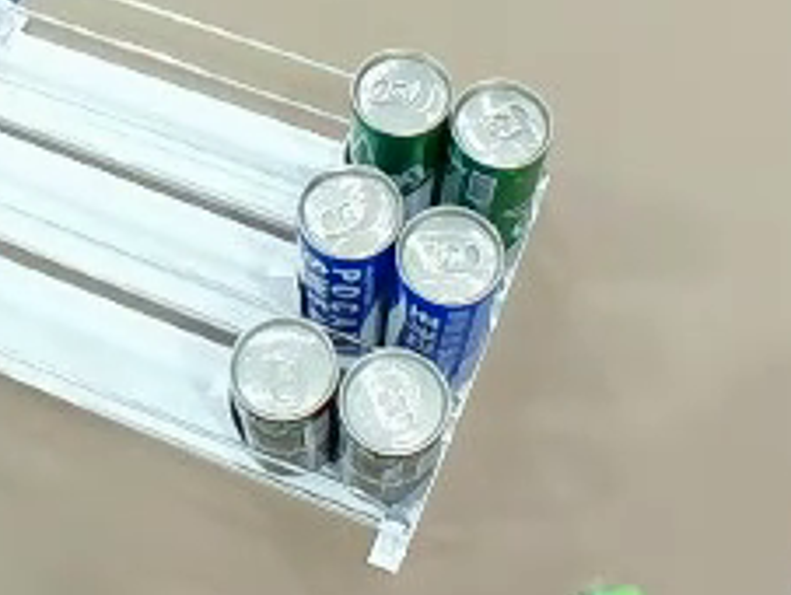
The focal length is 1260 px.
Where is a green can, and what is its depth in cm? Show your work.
Position in the image: (502, 131)
Opposite edges: (450, 154), (543, 169)
Apparent span = sqrt((543 - 450)^2 + (169 - 154)^2) = 94 px
Actual span: about 4.8 cm
Depth = focal length * actual span / apparent span = 1260 * 4.8 / 94 = 64.3 cm
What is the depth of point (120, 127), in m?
0.787
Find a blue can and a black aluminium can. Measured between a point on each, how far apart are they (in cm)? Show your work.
Blue can: at (348, 211), depth: about 60.1 cm
Black aluminium can: at (285, 358), depth: about 58.8 cm
Offset in the image plane: about 7.5 cm
Depth offset = 60.1 - 58.8 = 1.3 cm
Distance = sqrt(offset in the image plane^2 + depth offset^2) = sqrt(7.5^2 + 1.3^2) = 7.6 cm
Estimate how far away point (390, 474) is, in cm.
59.7
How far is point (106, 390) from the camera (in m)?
0.713
